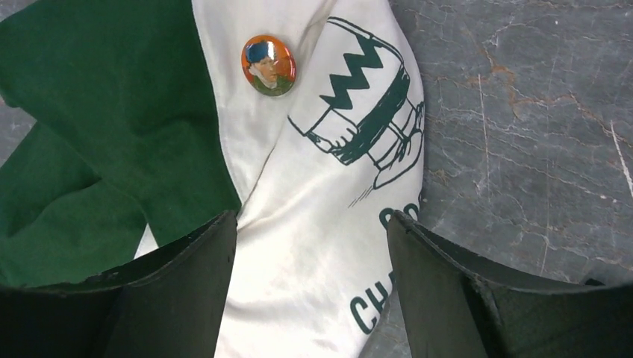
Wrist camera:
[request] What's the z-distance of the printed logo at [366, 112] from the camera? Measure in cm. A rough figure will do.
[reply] 21 cm
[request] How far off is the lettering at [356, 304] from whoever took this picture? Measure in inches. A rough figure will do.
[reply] 9 in
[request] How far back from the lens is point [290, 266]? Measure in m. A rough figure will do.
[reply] 0.24 m
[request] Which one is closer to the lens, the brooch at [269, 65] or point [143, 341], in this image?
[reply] Point [143, 341]
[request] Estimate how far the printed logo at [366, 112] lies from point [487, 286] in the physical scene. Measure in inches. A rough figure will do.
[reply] 6 in
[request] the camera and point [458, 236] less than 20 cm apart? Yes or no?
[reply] No
